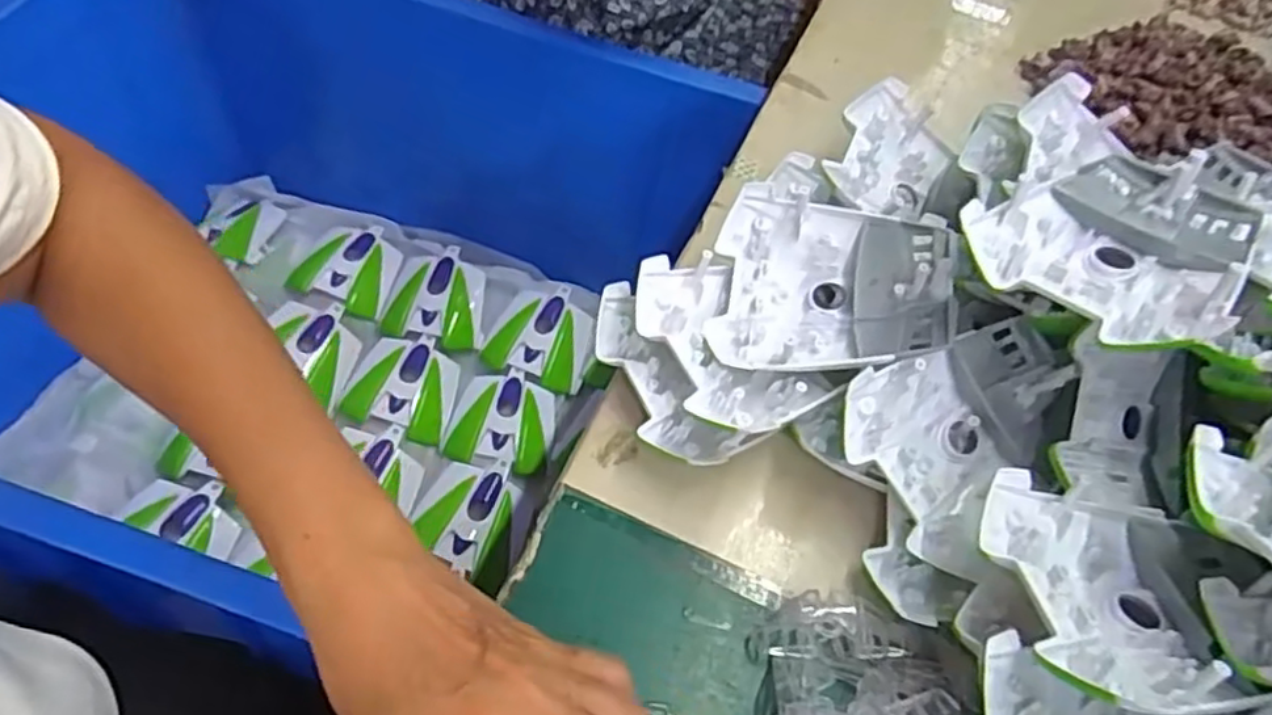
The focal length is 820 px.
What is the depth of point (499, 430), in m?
0.716
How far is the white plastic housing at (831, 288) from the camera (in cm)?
38.6
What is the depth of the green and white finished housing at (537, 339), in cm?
77.4
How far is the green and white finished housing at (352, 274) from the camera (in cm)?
79.2
